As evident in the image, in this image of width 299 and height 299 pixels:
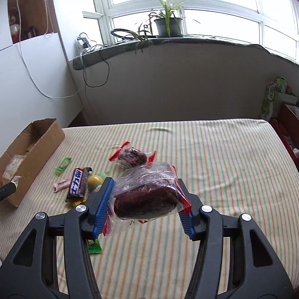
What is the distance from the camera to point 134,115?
78.2cm

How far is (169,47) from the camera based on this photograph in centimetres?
50.9

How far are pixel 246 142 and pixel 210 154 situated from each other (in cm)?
9.8

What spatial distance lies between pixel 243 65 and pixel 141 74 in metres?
0.527

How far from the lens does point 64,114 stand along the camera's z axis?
63.2cm

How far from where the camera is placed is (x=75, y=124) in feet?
2.645

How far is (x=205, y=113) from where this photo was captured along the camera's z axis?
720 mm

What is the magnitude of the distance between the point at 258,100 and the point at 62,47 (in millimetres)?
1149

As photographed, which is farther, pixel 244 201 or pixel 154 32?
pixel 154 32

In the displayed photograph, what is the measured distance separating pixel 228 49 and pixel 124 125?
601 mm

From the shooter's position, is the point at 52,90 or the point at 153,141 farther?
the point at 52,90

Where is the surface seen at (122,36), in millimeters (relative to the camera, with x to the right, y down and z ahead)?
(-237, -1048, 996)

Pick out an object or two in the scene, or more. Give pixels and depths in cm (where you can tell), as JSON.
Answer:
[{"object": "potted plant", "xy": [168, 22]}, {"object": "striped sheet", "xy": [221, 161], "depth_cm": 24.3}, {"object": "clear red-edged wrapper", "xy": [146, 197]}, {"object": "box", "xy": [26, 158], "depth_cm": 22.8}]

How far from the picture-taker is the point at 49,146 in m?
0.302

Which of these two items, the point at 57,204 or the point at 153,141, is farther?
the point at 153,141

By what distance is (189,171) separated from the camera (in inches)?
9.43

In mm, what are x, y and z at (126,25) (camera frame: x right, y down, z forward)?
(-199, -1188, 960)

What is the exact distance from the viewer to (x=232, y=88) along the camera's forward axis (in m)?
0.597
